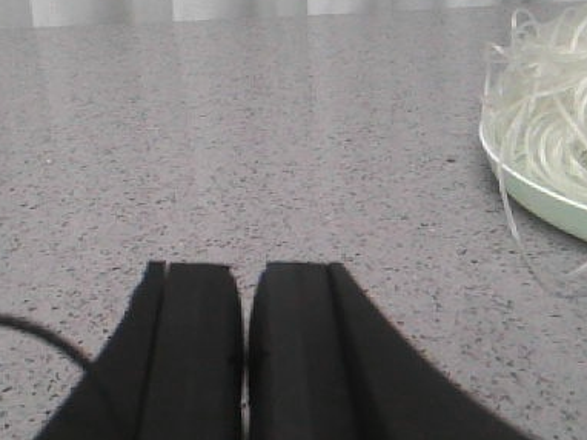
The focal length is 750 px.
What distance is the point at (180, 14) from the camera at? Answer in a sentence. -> Along the camera's viewing axis, the point at (180, 14) is 707 mm out.
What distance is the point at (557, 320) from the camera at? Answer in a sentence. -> Along the camera's viewing axis, the point at (557, 320) is 273 mm out.
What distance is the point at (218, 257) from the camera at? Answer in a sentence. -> Along the camera's viewing axis, the point at (218, 257) is 318 mm out.
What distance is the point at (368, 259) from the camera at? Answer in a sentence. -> Along the camera's viewing axis, the point at (368, 259) is 313 mm out.
